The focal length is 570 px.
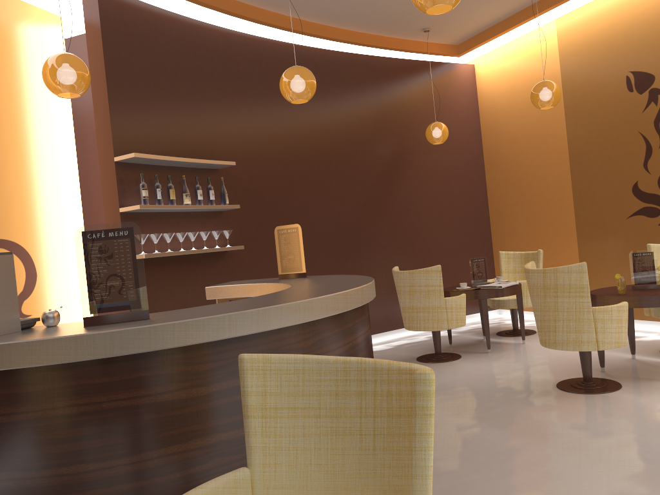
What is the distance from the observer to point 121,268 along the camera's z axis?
7.79 feet

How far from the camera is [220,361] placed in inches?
91.5

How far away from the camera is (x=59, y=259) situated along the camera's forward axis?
5.28 metres

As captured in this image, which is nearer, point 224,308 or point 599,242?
point 224,308

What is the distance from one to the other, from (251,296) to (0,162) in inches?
98.1

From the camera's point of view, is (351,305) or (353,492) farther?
(351,305)

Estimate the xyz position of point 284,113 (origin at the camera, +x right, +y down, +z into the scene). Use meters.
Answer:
(-0.54, -1.59, 6.77)

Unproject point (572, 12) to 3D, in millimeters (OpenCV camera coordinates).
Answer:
(2973, -2878, 7002)

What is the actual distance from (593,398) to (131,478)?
341 cm

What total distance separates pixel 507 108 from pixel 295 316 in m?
6.59

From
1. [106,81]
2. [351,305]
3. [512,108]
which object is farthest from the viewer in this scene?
[512,108]

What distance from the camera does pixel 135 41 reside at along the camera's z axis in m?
5.30

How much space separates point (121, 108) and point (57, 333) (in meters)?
3.40

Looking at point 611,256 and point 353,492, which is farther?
point 611,256

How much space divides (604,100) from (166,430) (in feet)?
21.1

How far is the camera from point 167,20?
5651mm

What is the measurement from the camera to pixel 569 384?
15.2 ft

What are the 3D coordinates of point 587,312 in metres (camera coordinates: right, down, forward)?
(1.90, 0.48, 4.21)

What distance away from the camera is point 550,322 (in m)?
4.39

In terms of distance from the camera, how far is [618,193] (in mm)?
6682

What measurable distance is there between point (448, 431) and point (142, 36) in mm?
4393

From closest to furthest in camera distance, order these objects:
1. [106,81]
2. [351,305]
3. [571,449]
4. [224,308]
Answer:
1. [224,308]
2. [351,305]
3. [571,449]
4. [106,81]

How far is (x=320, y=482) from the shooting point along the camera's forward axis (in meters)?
1.75
